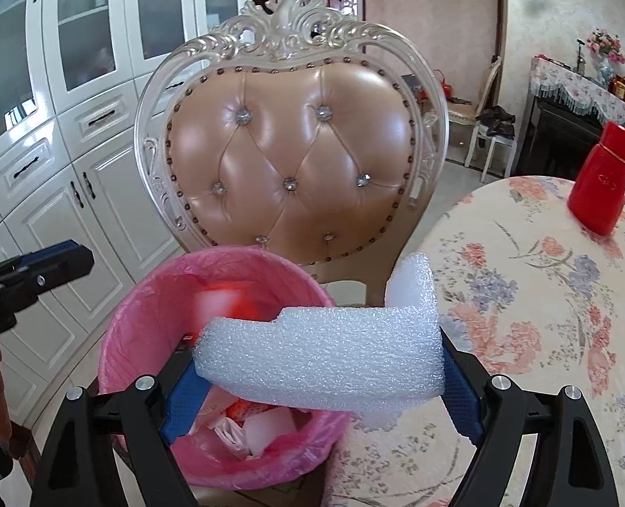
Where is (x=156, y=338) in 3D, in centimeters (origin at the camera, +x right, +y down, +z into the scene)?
(-18.7, 10.0, 28.1)

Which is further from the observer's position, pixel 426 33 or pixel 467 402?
pixel 426 33

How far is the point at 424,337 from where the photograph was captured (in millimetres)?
88

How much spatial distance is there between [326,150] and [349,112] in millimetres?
71

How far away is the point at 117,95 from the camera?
0.788 metres

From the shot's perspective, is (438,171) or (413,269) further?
(438,171)

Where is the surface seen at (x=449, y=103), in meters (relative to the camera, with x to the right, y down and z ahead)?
(1.367, -1.533, 2.248)

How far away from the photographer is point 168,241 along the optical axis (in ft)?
4.405

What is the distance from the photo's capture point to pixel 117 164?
0.929 m

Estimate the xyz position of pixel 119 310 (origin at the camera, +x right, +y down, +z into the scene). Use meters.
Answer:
(-0.204, 0.060, 0.236)

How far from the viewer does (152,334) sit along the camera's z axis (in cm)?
27.4

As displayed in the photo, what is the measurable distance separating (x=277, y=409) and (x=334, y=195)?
1.094 ft

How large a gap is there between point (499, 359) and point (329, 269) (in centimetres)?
40.7

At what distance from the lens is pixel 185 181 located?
1.427ft

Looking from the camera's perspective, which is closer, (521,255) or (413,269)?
(413,269)

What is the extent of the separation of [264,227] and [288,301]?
0.683 ft

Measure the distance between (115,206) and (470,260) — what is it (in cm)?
129.9

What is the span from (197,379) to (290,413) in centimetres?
27.2

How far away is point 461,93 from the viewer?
279.4 centimetres

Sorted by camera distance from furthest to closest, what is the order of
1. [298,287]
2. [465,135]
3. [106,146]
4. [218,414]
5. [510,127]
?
[465,135]
[510,127]
[106,146]
[218,414]
[298,287]

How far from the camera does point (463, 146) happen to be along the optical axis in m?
2.503

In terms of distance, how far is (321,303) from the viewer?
0.237 meters

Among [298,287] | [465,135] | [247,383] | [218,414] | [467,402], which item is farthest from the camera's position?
[465,135]
